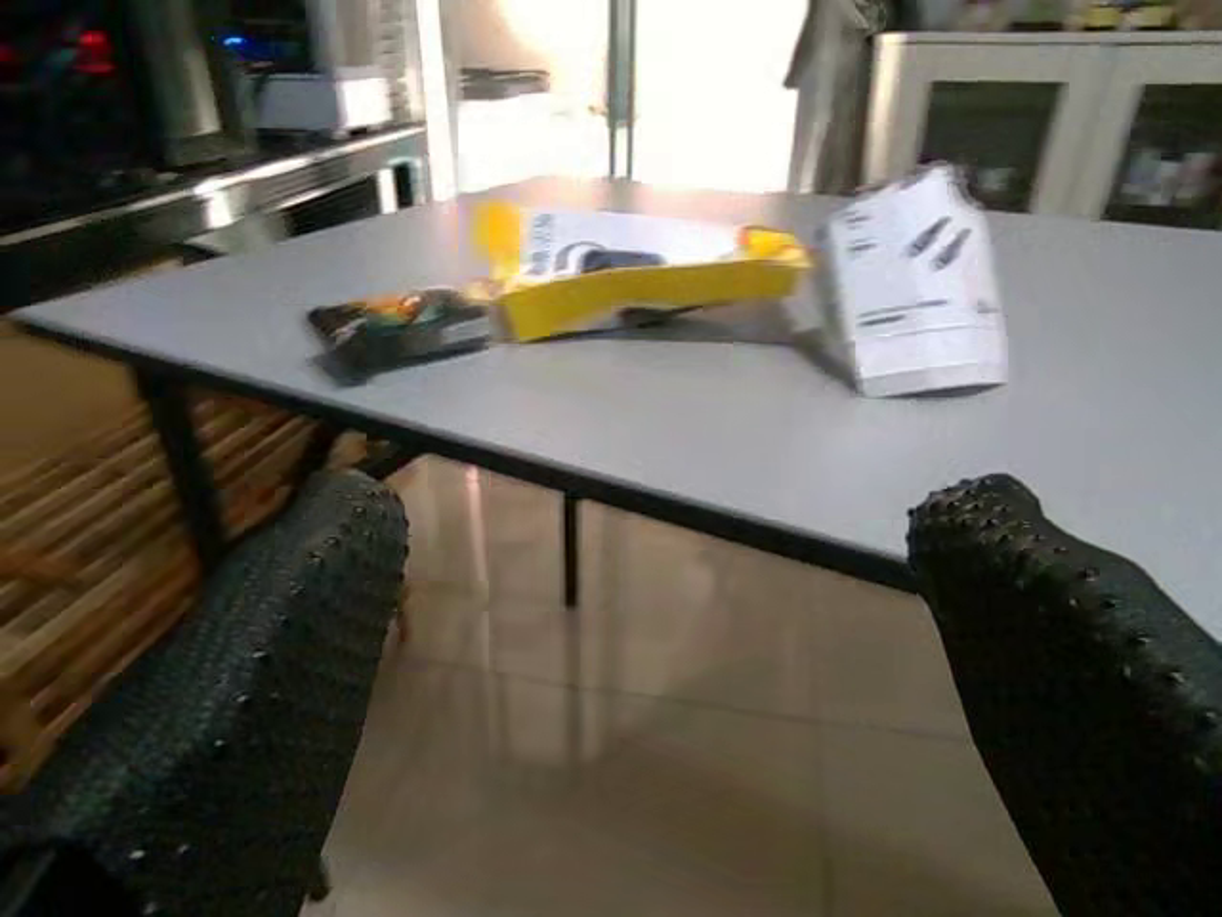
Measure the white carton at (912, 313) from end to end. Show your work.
Actual span ≈ 10.8 cm
Endpoints: (898, 183), (921, 390)
Span in the image = √((921 − 898)² + (390 − 183)²) = 208 px
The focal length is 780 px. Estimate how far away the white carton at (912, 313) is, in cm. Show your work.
Distance from the camera = focal length × actual span / span in the image = 780 × 10.8 / 208 = 40.5 cm
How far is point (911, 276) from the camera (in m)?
0.395
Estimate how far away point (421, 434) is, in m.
0.374
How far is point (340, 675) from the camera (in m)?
0.078
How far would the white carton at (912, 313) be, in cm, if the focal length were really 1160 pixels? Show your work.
Distance from the camera = focal length × actual span / span in the image = 1160 × 10.8 / 208 = 60.2 cm
